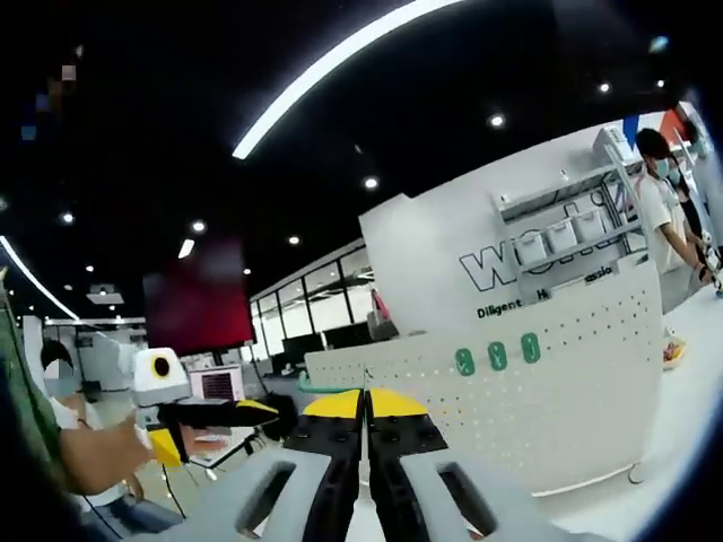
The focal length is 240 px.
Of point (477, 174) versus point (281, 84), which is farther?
point (477, 174)

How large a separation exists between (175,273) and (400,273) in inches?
101.13

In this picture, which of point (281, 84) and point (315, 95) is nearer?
point (281, 84)

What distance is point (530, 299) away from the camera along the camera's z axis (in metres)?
2.128

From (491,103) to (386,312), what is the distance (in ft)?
8.951

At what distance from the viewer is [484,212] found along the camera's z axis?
7.993ft

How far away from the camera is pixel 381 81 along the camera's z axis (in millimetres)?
1551

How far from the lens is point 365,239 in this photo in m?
3.228

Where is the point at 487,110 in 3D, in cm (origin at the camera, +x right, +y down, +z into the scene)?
(133.1, -184.9, 186.1)

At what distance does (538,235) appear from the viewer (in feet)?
5.430

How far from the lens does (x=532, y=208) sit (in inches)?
75.98

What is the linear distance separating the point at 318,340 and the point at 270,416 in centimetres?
302.0

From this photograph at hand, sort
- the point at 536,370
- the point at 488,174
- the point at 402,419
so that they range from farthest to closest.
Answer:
the point at 488,174 > the point at 536,370 > the point at 402,419

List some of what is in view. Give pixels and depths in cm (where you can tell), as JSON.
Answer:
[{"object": "black ceiling", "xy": [170, 103]}, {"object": "dark red screen", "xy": [212, 305], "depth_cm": 64.0}]

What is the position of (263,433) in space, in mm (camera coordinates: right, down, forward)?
(-1263, 1913, 2335)

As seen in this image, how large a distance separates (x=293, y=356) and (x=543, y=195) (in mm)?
3248

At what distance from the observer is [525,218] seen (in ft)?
7.044

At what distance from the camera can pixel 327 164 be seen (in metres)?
2.528
